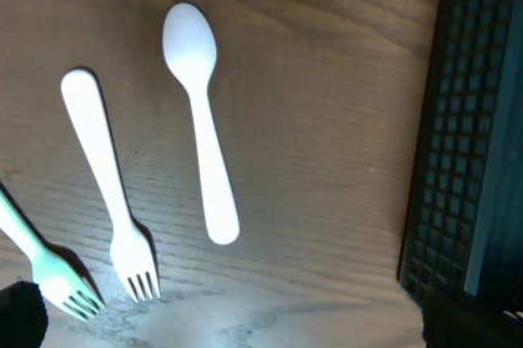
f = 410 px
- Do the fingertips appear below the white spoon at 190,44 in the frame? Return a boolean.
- True.
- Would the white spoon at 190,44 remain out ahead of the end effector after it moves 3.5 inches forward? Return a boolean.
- True
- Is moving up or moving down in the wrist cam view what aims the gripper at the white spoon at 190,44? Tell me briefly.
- Up, as the camera sees it.
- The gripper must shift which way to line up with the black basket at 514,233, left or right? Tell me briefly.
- Right, I think.
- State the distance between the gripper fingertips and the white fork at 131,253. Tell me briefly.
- Estimated at 7.5 inches.
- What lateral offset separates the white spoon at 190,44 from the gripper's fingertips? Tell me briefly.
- 0.9 inches to the left, approximately.
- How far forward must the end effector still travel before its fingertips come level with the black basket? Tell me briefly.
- 7.0 inches.
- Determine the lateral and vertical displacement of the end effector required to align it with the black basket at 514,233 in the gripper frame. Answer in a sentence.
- You'd move 8.5 inches to the right and 4.3 inches down.
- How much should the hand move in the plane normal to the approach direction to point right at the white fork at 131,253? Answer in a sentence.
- The sideways and vertical offset from the gripper's axis to the white fork at 131,253 is 2.5 inches to the left and 4.1 inches down.
